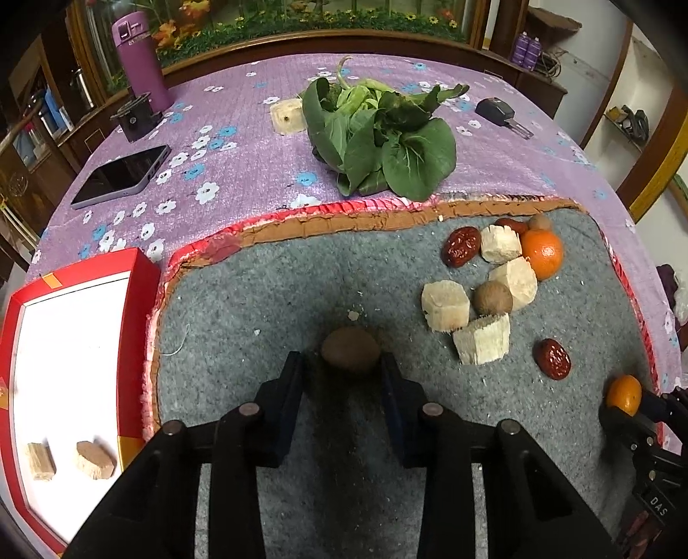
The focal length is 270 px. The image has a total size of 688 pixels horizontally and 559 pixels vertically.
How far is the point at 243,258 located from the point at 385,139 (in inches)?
5.20

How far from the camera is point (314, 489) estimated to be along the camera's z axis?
0.096 meters

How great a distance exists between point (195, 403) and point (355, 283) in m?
0.108

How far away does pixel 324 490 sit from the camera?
9.6 cm

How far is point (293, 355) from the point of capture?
0.377 feet

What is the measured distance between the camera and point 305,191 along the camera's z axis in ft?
0.599

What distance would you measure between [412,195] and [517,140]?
0.236 meters

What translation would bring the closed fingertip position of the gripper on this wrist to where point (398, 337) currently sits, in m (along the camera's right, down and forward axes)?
(0.029, -0.011, 0.001)

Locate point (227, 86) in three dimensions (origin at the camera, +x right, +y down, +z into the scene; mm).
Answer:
(-195, -350, 322)

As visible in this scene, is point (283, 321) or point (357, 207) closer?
point (283, 321)

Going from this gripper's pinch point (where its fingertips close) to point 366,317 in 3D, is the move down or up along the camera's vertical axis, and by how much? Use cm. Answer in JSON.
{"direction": "up", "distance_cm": 2.1}

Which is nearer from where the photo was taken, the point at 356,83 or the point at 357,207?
the point at 357,207

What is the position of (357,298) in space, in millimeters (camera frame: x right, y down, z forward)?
(9, 4, 140)

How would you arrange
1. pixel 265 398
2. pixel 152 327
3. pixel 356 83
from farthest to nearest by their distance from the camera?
pixel 356 83 > pixel 152 327 > pixel 265 398

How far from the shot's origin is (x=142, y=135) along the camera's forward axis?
0.859ft

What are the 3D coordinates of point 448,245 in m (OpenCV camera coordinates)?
(0.062, -0.026, 0.143)

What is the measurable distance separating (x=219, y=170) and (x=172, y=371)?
0.175 meters

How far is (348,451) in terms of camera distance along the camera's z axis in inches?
4.17

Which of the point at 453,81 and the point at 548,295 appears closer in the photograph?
the point at 548,295

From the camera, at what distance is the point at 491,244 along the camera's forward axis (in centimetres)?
13.8

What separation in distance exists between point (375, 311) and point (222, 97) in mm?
400

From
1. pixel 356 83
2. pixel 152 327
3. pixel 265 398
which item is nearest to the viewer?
pixel 265 398

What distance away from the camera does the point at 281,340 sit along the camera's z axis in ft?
0.424

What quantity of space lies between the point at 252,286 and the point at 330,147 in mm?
91

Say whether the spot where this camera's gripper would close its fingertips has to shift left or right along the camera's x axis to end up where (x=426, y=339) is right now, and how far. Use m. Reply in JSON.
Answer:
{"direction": "right", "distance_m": 0.045}

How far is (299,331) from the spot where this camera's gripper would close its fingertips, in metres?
0.025

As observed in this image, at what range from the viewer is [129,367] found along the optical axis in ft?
0.346
